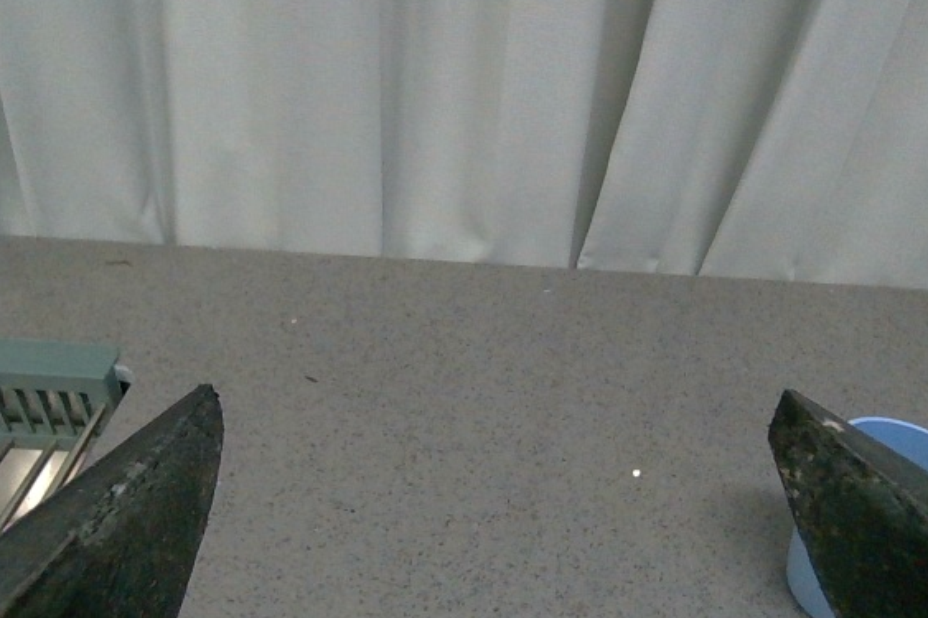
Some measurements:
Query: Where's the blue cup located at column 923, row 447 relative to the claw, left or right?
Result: right
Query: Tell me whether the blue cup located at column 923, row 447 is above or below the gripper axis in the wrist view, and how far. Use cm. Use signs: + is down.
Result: 18.3
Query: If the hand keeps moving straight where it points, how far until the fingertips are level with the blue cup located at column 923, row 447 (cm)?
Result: 18.2
